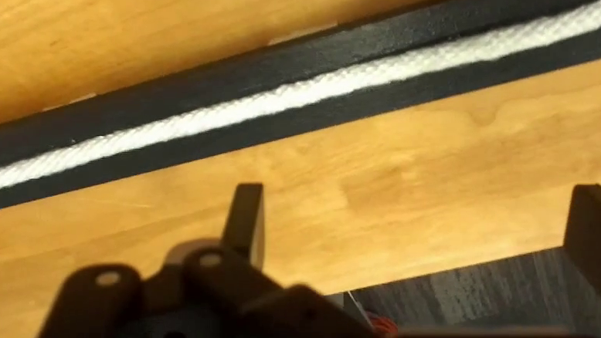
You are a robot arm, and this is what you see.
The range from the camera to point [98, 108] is 41.2 cm.
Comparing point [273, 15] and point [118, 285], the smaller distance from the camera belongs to point [118, 285].
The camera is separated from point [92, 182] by 45.6 cm.
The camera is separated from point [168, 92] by 39.9 cm.
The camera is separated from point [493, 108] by 44.9 cm.
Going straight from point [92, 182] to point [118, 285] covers 37.4 cm.
